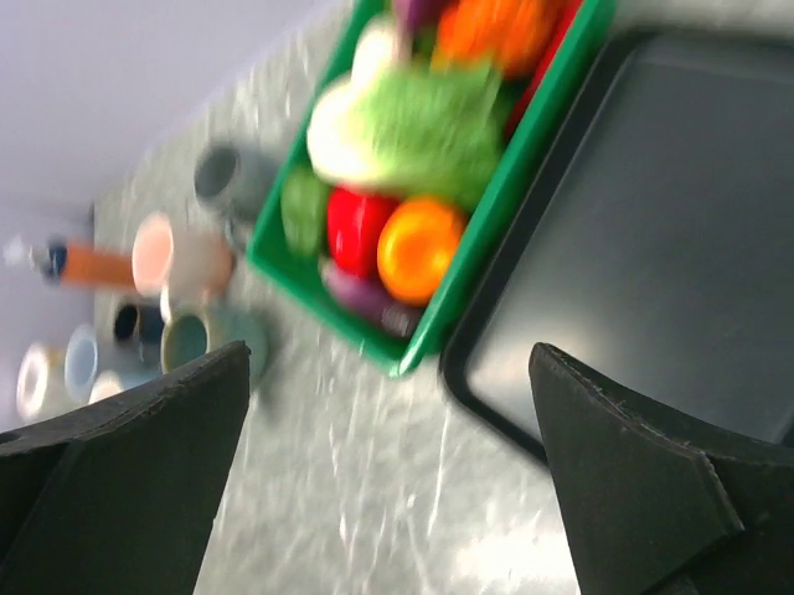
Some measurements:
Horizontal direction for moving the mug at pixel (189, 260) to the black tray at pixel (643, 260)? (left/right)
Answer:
right
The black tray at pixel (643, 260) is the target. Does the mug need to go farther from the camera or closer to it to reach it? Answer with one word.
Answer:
closer
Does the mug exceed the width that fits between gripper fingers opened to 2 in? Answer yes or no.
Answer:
yes
